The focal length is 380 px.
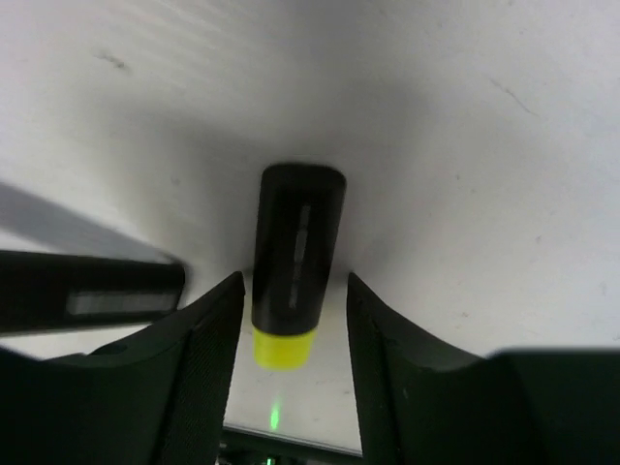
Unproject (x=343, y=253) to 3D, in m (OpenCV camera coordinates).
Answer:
(0.012, 0.006, 0.140)

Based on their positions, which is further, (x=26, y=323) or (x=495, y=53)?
(x=26, y=323)

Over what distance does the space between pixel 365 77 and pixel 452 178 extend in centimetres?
4.2

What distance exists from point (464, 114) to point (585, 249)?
7.7cm

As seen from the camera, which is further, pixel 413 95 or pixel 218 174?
pixel 218 174

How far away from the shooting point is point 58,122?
0.10 m

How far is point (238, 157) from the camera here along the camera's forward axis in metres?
0.11

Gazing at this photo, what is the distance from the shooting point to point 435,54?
0.09 meters

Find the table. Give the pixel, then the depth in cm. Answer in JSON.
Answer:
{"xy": [465, 146], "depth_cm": 10.4}

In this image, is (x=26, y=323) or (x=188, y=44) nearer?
(x=188, y=44)

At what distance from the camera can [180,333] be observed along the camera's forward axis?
3.38 inches

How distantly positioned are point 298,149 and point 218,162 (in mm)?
24

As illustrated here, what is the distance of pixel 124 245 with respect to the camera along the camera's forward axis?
142 mm

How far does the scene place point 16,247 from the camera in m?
0.15

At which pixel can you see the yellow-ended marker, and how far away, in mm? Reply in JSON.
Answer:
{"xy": [295, 252], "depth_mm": 117}

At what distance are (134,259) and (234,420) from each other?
0.661 feet

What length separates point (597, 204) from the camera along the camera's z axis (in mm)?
117

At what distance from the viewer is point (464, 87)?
3.62 inches

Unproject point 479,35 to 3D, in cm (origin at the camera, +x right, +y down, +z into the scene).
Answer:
(3.7, -4.5, 8.3)
